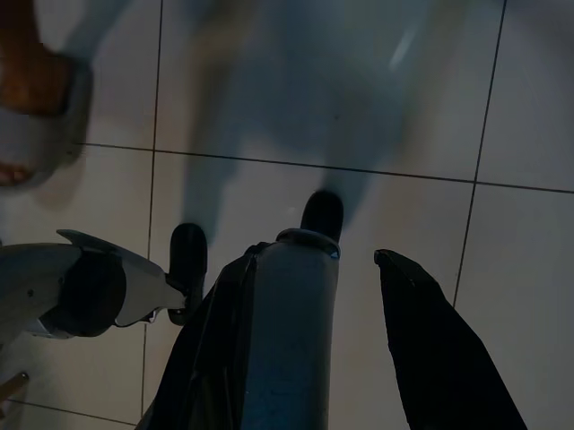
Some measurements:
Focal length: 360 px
Which of pixel column 162, row 295 and pixel column 109, row 276 is at the greater distance from the camera?
Pixel column 162, row 295
Quick one: depth of pixel column 423, row 86, in centimeters?
55.5 cm
Which is nearest the camera out of pixel column 7, row 186 and pixel column 120, row 293?
Pixel column 120, row 293
Tell which is farther away: pixel column 93, row 70 or pixel column 460, row 98.
Pixel column 93, row 70
